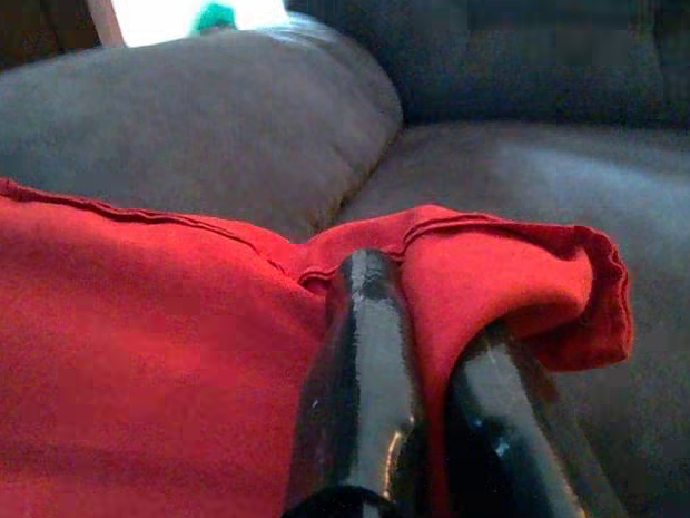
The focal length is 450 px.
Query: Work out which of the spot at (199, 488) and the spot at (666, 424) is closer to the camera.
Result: spot at (199, 488)
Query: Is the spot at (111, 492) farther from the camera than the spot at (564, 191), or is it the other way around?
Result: spot at (564, 191)
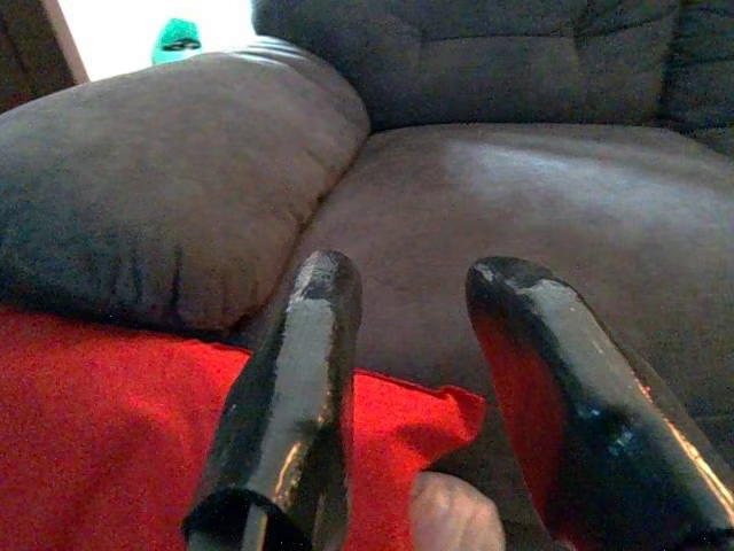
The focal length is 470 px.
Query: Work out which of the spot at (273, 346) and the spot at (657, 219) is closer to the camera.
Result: spot at (273, 346)
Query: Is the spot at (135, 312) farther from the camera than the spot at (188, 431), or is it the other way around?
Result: spot at (135, 312)
